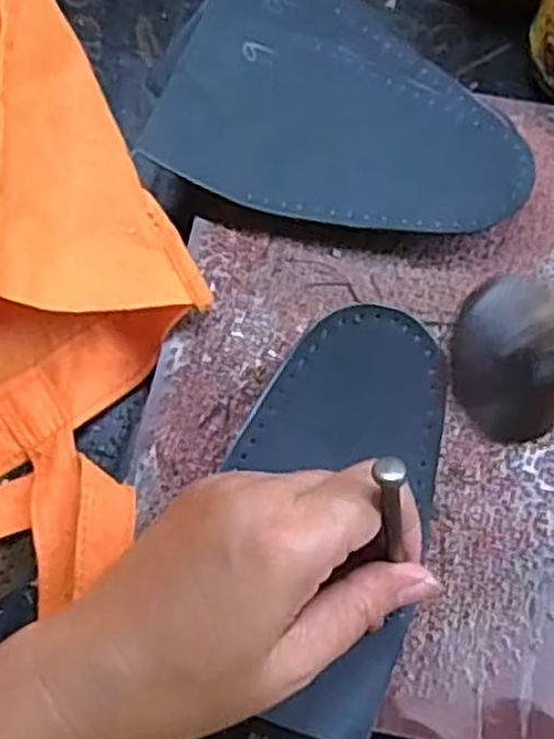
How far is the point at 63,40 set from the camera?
356 millimetres

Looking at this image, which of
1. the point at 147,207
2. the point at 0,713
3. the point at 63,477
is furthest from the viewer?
the point at 147,207

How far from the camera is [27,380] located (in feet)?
1.160

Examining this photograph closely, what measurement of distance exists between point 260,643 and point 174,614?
0.027 m

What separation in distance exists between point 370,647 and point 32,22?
273 millimetres

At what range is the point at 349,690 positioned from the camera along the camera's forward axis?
0.961ft

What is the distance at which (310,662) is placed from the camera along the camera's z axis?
0.853 feet

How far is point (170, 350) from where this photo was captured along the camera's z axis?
13.86 inches

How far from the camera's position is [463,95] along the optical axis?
384 millimetres

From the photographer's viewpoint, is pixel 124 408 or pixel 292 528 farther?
pixel 124 408

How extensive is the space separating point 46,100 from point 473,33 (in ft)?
0.736

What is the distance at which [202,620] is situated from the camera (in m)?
0.241

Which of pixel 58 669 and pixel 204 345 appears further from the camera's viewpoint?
pixel 204 345

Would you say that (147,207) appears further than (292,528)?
Yes

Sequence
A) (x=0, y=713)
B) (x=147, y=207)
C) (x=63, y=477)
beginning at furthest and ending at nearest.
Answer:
(x=147, y=207)
(x=63, y=477)
(x=0, y=713)

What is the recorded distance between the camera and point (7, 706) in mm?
243

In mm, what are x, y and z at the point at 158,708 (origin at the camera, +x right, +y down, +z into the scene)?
(-35, 101, 243)

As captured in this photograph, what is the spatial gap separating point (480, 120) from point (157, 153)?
0.464ft

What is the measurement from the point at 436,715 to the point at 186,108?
0.884ft

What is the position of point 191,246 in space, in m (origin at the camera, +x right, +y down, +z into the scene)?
(-0.037, -0.053, 0.370)

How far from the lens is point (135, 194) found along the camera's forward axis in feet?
1.207

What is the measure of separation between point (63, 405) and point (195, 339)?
0.062 m

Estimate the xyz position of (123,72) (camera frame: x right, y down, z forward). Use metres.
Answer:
(-0.077, -0.148, 0.433)
